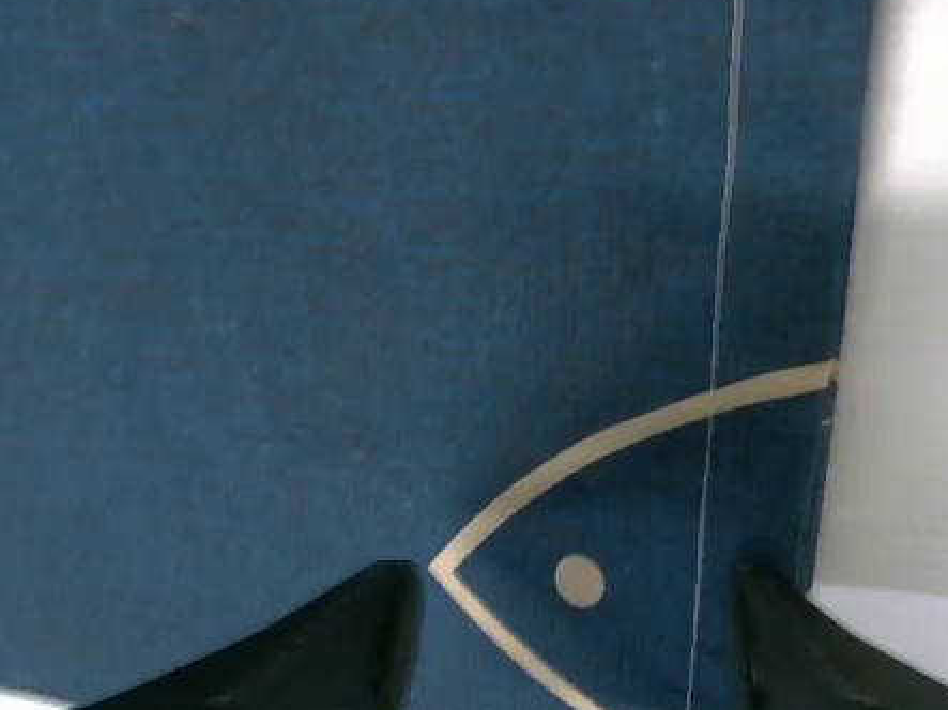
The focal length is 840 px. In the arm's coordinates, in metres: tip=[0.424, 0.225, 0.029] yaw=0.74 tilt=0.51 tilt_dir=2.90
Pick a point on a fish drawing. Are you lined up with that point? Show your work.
Fish drawing: pixel (578, 584)
Going straight down, the gripper lands at: (586, 554)
Offset right in the picture ≈ -0.002 m
Offset up in the picture ≈ -0.006 m
Picture right, in the arm's axes = (cos(yaw), sin(yaw)) = (cos(0.74), sin(0.74)) = (0.738, 0.674)
Picture up, in the arm's axes = (-sin(yaw), cos(yaw)) = (-0.674, 0.738)
Move = offset right * picture right + offset up * picture up = -0.002 * (0.738, 0.674) + (-0.006) * (-0.674, 0.738) = (0.003, -0.006) m
New position = tip + move = (0.424, 0.225) + (0.003, -0.006) = (0.427, 0.219) m
Distance to move = sqrt(0.003^2 + (-0.006)^2) = 0.007 m
Lined up (within 0.02 m)? 0.007 < 0.02, so yes
